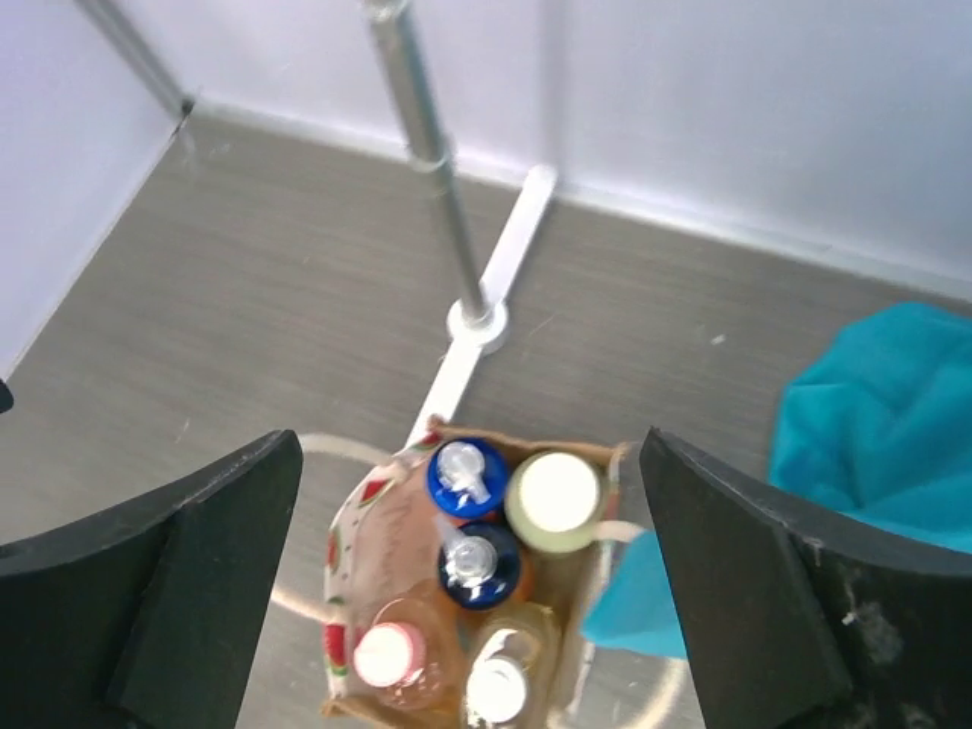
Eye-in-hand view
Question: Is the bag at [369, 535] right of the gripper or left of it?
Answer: left

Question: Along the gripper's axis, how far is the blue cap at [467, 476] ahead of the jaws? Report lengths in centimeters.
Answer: 10.7 centimeters

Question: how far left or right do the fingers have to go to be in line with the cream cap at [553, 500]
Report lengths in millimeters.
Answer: 49 millimeters right

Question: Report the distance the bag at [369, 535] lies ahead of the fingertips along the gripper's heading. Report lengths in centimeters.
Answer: 9.5 centimeters

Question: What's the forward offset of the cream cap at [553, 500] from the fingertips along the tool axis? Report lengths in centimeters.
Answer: 9.3 centimeters

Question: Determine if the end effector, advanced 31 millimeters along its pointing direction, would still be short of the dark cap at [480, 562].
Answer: yes

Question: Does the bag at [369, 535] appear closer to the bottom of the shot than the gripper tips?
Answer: yes

